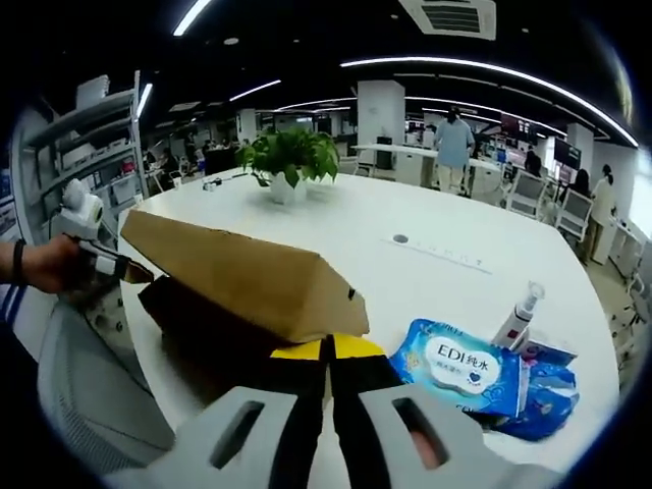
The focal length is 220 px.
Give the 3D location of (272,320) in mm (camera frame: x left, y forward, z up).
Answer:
(21, 77, -31)

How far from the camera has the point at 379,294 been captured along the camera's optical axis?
1.178 ft

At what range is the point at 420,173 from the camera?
279.5cm

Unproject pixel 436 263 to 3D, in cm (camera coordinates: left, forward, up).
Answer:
(-24.0, 42.8, -4.9)

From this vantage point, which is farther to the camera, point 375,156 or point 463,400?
point 375,156

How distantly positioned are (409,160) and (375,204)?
252.9 centimetres

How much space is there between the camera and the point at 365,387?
6.1 centimetres

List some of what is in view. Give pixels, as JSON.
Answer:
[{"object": "spray bottle", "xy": [518, 316]}]

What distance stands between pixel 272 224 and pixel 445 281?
1.606 ft

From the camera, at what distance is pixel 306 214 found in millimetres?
688

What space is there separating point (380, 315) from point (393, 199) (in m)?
0.585

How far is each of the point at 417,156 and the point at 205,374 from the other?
3.204 m

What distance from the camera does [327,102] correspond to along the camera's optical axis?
5.269 m

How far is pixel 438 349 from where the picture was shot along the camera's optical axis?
212 millimetres

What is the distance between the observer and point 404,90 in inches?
176.57

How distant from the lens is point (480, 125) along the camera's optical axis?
389.9 centimetres

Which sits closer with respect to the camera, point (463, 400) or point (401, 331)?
point (463, 400)

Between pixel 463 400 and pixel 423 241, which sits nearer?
pixel 463 400
